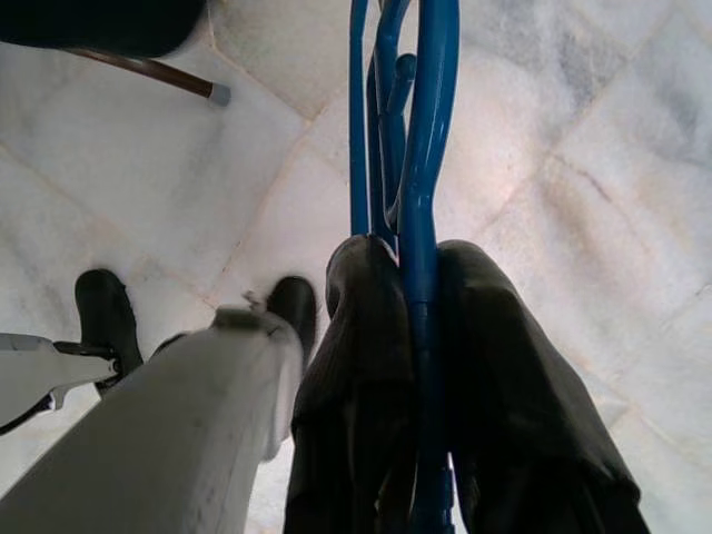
Estimate the distance from the camera to the spot at pixel (540, 264).
roughly 25 inches
How far is the spot at pixel (245, 151) from where the picture was taken?
roughly 24 inches
Need to know the nearer one: the spot at pixel (659, 39) or the spot at pixel (432, 288).
the spot at pixel (432, 288)
From this vantage point, how far off is the spot at pixel (399, 118)?
roughly 5 inches
Estimate depth: the spot at pixel (52, 220).
roughly 25 inches
Find the depth of the spot at pixel (594, 61).
roughly 24 inches
distance from the spot at pixel (245, 151) to the spot at pixel (399, 118)?
roughly 21 inches
